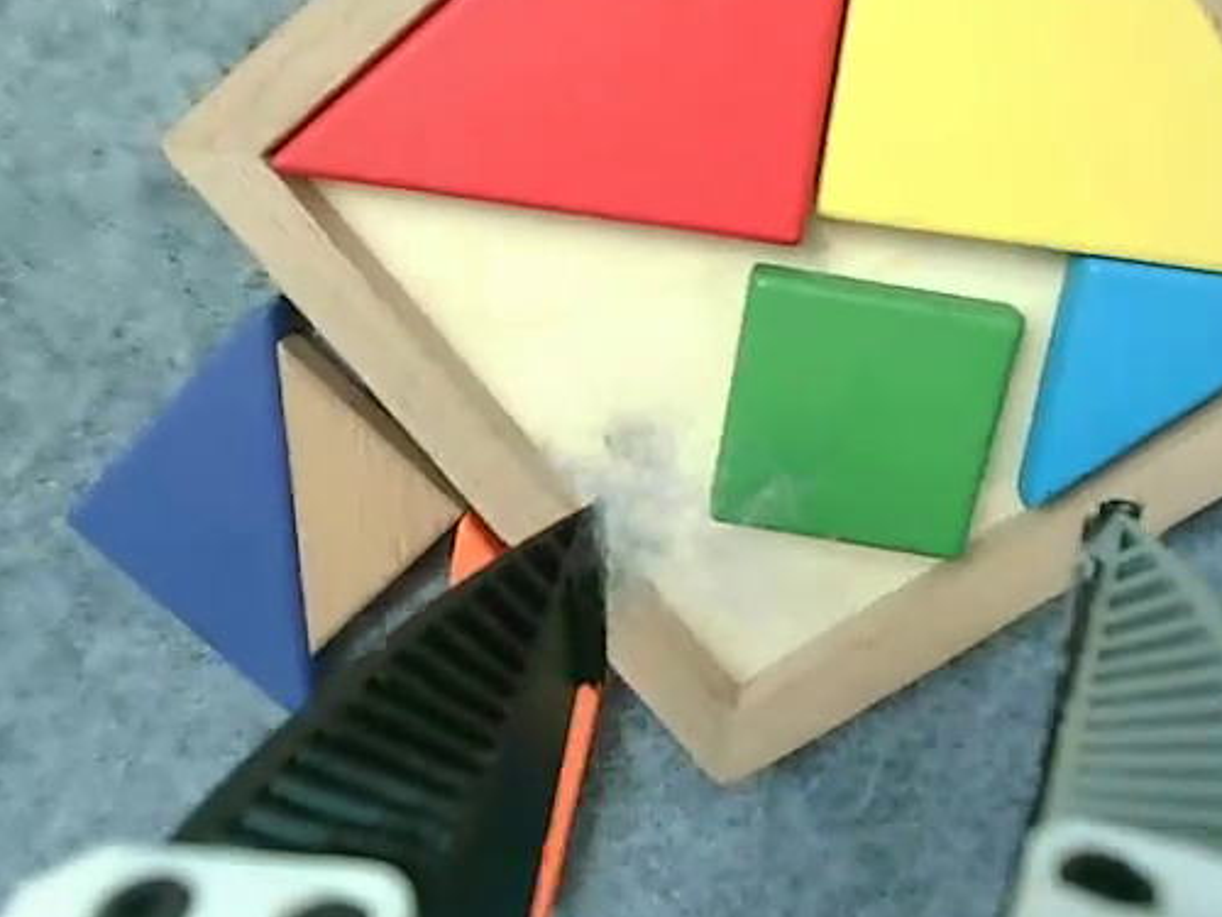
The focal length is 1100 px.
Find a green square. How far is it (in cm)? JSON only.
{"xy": [868, 409], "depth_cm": 14.7}
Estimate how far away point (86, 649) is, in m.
0.178
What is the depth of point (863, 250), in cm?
14.5
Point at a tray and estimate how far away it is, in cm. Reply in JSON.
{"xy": [905, 619], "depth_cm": 15.9}
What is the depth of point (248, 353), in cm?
15.1
